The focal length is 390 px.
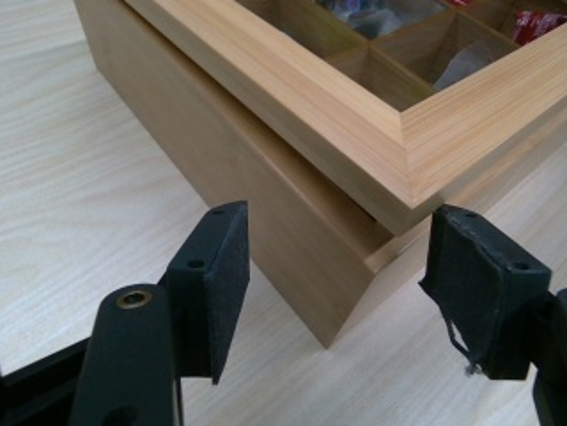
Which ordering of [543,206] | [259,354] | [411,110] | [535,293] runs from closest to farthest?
[535,293] → [411,110] → [259,354] → [543,206]

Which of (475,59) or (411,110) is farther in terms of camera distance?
(475,59)

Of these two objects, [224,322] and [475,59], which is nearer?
[224,322]

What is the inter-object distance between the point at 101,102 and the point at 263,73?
17.8 cm

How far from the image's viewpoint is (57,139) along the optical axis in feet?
0.723

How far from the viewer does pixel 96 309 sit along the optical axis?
0.167 metres

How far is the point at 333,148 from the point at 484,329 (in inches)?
1.93

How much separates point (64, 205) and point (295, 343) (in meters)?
0.131

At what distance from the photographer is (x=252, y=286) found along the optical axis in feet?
0.585

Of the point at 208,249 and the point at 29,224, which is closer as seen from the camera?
the point at 208,249

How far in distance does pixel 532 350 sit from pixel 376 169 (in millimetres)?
46

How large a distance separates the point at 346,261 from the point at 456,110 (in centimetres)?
5.1

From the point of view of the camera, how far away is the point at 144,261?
0.595 feet

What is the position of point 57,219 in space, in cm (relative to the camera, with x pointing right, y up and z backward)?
(-10.8, -0.3, -19.1)

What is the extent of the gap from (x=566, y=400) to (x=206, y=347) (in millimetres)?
64

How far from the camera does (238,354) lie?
161 millimetres

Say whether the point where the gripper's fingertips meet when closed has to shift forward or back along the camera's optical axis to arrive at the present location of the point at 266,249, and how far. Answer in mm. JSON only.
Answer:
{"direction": "forward", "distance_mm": 50}

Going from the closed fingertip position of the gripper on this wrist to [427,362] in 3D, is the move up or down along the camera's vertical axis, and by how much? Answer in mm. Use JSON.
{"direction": "down", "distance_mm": 58}

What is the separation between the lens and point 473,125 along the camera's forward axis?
94 mm

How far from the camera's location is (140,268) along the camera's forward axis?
7.06 inches

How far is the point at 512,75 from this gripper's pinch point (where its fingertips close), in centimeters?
7.5

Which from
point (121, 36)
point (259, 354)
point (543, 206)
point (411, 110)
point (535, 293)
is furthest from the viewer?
point (543, 206)

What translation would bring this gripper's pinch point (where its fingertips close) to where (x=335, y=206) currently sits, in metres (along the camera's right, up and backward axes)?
(-0.001, 0.009, -0.003)

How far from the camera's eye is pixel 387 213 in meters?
0.085

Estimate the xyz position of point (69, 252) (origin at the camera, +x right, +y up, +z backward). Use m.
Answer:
(-0.097, -0.018, -0.182)

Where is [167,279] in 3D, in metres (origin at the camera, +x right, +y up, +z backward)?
(-0.022, -0.013, -0.074)

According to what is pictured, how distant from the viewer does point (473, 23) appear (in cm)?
19.3
